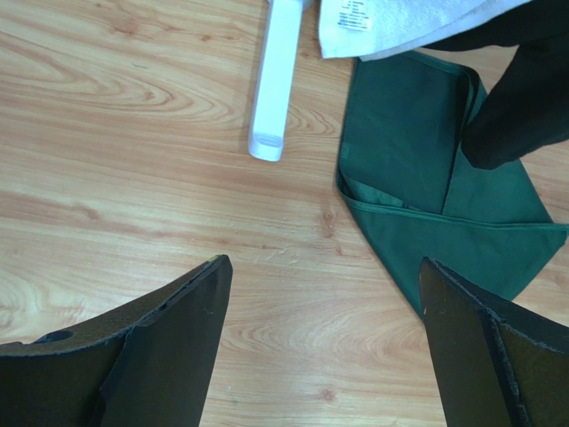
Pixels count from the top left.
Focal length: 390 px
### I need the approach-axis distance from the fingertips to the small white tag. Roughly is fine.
About 285 mm.

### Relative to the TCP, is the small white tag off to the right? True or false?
True.

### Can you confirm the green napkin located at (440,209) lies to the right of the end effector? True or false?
True.

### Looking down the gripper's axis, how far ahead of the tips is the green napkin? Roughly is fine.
About 204 mm.

